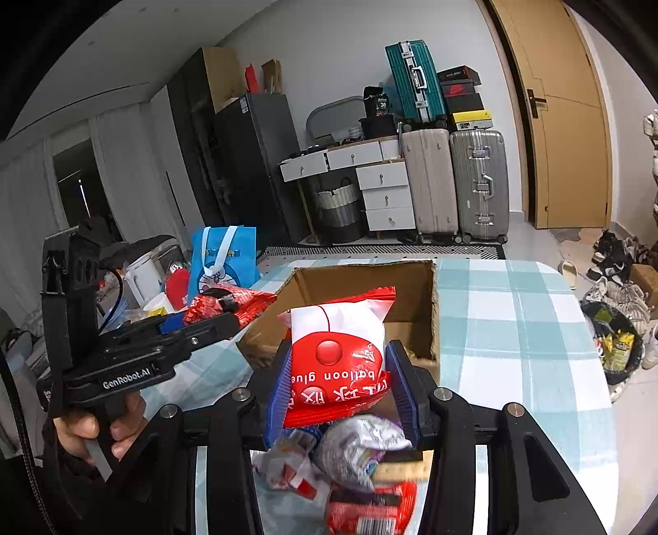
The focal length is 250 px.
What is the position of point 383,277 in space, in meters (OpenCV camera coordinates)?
(0.059, -0.010, 0.351)

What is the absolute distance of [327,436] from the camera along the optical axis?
202 mm

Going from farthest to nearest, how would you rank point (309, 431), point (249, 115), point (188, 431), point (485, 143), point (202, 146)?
point (202, 146) → point (249, 115) → point (485, 143) → point (309, 431) → point (188, 431)

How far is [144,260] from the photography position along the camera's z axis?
91.1 centimetres

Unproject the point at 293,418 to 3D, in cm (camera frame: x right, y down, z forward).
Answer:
(-2.3, 6.3, 10.7)

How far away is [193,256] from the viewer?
743 mm

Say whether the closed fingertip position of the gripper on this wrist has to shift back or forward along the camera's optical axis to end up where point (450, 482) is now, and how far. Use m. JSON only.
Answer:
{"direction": "back", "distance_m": 0.087}

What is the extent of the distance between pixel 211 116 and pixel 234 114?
0.496 meters

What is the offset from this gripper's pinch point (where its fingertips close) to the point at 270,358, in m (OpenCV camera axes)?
(-0.076, 0.042, 0.127)

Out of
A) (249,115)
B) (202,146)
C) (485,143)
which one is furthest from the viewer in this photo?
(202,146)

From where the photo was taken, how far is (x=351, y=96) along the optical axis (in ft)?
6.171

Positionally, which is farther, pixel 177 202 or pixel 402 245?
pixel 177 202

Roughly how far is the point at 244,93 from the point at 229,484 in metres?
3.100

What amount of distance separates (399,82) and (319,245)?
5.276ft

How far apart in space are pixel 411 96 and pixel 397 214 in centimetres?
94.9

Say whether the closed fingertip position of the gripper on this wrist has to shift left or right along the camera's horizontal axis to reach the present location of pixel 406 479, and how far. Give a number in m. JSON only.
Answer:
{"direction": "right", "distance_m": 0.061}

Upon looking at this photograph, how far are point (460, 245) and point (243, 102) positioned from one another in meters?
2.285

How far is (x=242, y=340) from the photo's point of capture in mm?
276

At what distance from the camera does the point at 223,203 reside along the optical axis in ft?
8.885

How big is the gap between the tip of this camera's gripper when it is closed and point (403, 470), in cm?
16.5

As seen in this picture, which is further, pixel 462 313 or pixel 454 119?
pixel 454 119

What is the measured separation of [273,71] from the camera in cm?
189.8

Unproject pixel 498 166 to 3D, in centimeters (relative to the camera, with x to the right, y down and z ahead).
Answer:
(104.8, -79.1, 130.8)

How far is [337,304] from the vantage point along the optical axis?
128 mm

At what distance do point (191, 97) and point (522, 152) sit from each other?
3.580m

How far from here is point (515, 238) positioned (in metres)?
1.597
